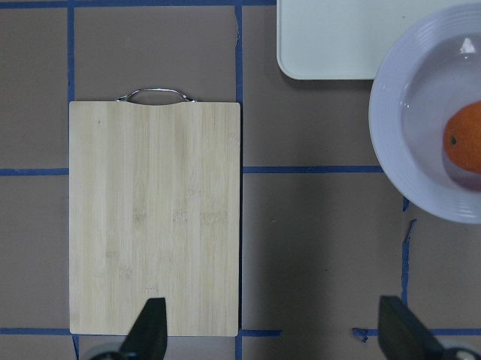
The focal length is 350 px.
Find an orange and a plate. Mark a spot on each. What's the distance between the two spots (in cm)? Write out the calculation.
Orange: pixel (461, 139), depth ≈ 36.0 cm
Plate: pixel (428, 78), depth ≈ 37.8 cm
Offset in the image plane ≈ 7.3 cm
Depth offset = 37.8 - 36.0 = 1.8 cm
Total distance = sqrt(offset in the image plane^2 + depth offset^2) = sqrt(7.3^2 + 1.8^2) = 7.5 cm
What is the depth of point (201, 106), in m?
0.487
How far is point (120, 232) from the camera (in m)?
0.491
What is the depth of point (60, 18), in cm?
49.3
